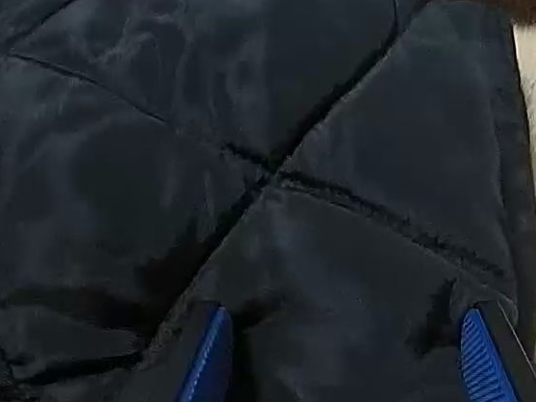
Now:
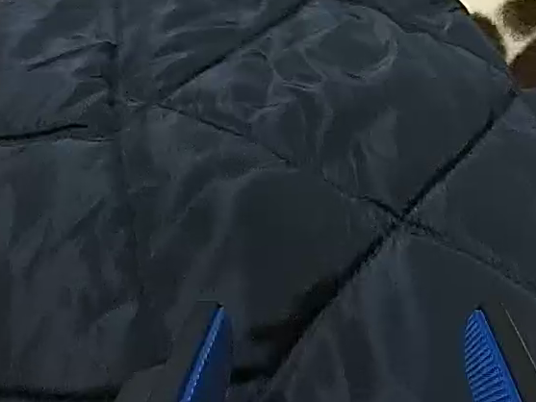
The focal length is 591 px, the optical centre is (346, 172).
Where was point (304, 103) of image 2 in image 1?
[161, 36]
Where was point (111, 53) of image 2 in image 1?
out of view
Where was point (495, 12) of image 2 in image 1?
out of view
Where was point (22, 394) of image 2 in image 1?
out of view
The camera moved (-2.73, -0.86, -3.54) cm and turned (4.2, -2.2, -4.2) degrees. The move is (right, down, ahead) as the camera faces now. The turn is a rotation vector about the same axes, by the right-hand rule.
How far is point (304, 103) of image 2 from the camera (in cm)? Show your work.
Match in image 1: (161, 36)
Lens distortion: too large to triangulate
Depth by eye ~ 18.5 cm
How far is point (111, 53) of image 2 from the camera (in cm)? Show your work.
Match in image 1: out of view, so can't triangulate
Depth by eye ~ 20.4 cm
